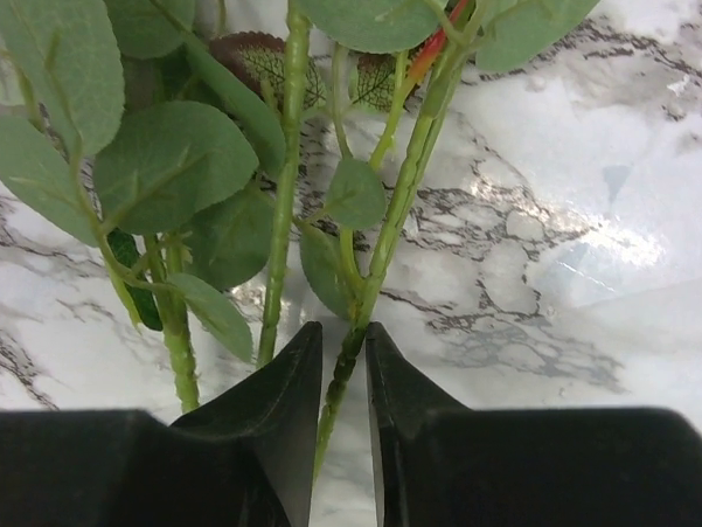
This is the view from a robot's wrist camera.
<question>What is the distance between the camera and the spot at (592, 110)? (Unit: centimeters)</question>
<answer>roughly 13.2 cm</answer>
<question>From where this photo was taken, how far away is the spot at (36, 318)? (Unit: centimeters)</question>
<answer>roughly 16.1 cm</answer>
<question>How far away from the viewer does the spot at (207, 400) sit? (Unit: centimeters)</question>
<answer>roughly 16.3 cm</answer>
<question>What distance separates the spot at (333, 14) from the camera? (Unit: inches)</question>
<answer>roughly 3.9 in</answer>
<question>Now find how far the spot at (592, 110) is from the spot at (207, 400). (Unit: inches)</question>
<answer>roughly 6.2 in</answer>
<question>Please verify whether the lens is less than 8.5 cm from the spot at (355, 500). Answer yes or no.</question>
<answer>no</answer>
